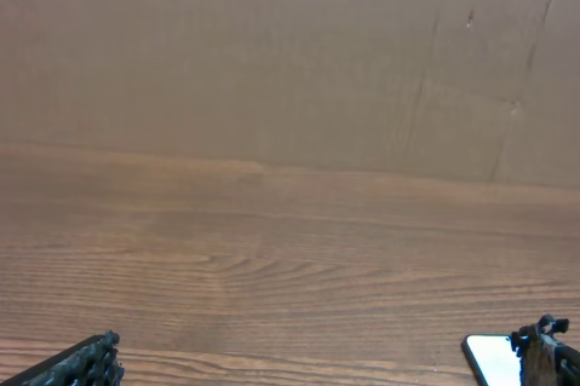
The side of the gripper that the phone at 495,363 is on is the right.
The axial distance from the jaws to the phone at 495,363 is 15.2 cm.
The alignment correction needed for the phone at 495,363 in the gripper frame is 14.6 cm to the right and 16.2 cm down.
